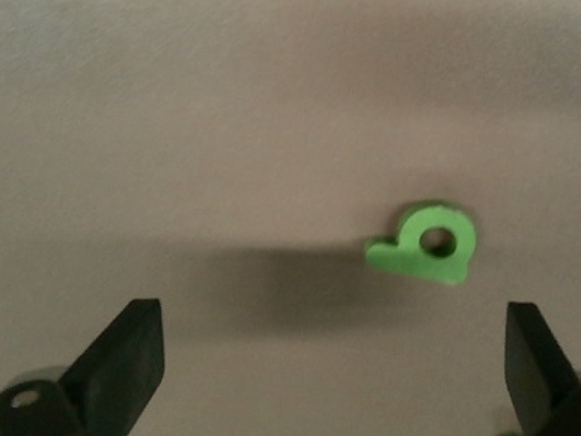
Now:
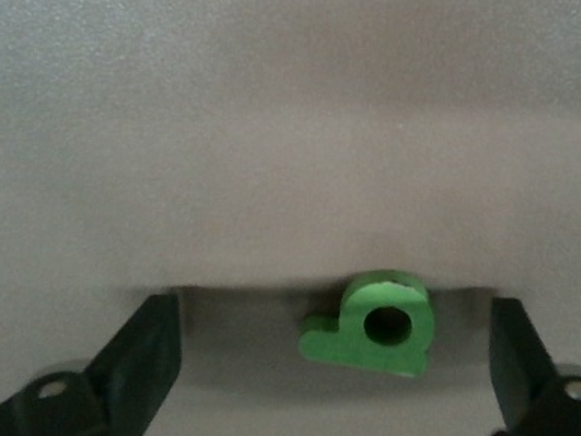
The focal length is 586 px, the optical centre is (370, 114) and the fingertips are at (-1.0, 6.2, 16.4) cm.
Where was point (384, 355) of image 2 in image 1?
[434, 266]
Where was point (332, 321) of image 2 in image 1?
[391, 239]
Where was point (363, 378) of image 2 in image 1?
[413, 287]
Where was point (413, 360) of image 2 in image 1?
[457, 270]
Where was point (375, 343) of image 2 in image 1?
[427, 256]
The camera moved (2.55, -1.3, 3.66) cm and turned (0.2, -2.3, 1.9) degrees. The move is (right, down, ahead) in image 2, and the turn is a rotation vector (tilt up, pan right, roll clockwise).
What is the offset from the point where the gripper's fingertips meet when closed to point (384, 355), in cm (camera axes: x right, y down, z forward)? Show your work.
Match in image 1: (434, 266)
Lens distortion: small
Without the rotation = (434, 266) rotated by (-0.2, 2.3, -1.9) degrees = (463, 266)
Disparity in y = 266 − 355 = -89 px
Pixels from centre = 266 − 114 = 152 px
Depth = (focal length × move down − pixels from centre × move ahead) / disparity = (586 × (-1.3) − 152 × 3.66) / (-89) = (-761.8 − 556.32) / (-89) = -1318.12 / (-89) = 14.8 cm
Right of the camera = (x − centre x) × depth / focal length = (384 − 370) × 14.8 / 586 = 0.4 cm
Down from the camera = (y − centre y) × depth / focal length = (355 − 114) × 14.8 / 586 = 6.1 cm
From the fingertips = (right, down, depth) − fingertips = (0.4, 6.1, 14.8) − (-1.0, 6.2, 16.4) = (1.4, -0.1, -1.6) cm
Would the fingertips close on that exact spot? yes
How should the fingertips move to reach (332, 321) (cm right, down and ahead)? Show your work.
Match in image 1: (391, 239)
Lens distortion: small
Without the rotation = (391, 239) rotated by (-0.2, 2.3, -1.9) degrees = (419, 240)
Disparity in x = 419 − 332 = 87 px
Pixels from centre = 419 − 370 = 49 px
Depth = (focal length × move right − pixels from centre × move ahead) / disparity = (586 × 2.55 − 49 × 3.66) / 87 = (1494.3 − 179.34) / 87 = 1314.96 / 87 = 15.1 cm
Right of the camera = (x − centre x) × depth / focal length = (332 − 370) × 15.1 / 586 = -1.0 cm
Down from the camera = (y − centre y) × depth / focal length = (321 − 114) × 15.1 / 586 = 5.3 cm
From the fingertips = (right, down, depth) − fingertips = (-1.0, 5.3, 15.1) − (-1.0, 6.2, 16.4) = (0.0, -0.9, -1.3) cm
Would the fingertips close on that exact spot? yes
